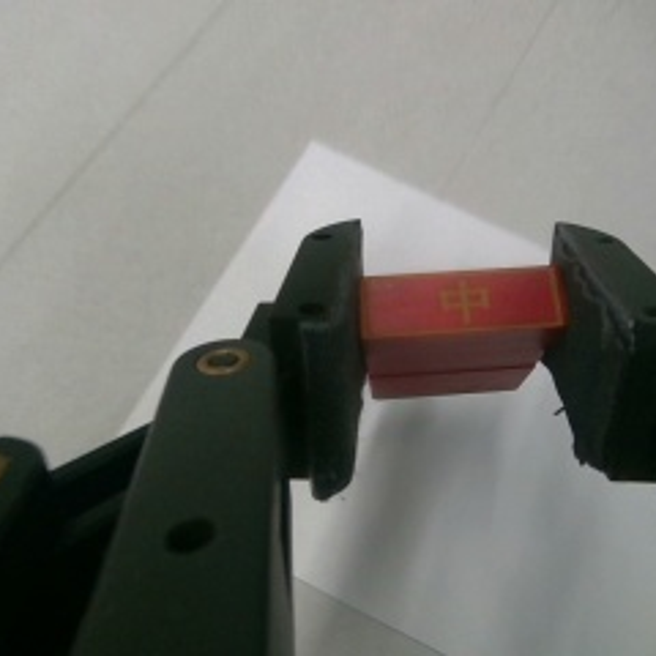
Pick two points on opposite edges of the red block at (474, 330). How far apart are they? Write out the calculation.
Real size ~ 3.3 cm
Endpoints: (365, 338), (561, 325)
Apparent size = sqrt((561 - 365)**2 + (338 - 325)**2) = 196 px
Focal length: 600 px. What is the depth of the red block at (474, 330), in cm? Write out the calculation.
Depth = focal length * real size / apparent size = 600 * 3.3 / 196 = 10.1 cm
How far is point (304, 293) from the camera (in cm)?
8.7
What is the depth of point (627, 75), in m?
0.19
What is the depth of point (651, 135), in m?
0.18
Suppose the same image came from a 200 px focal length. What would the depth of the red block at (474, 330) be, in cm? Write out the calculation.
Depth = focal length * real size / apparent size = 200 * 3.3 / 196 = 3.4 cm
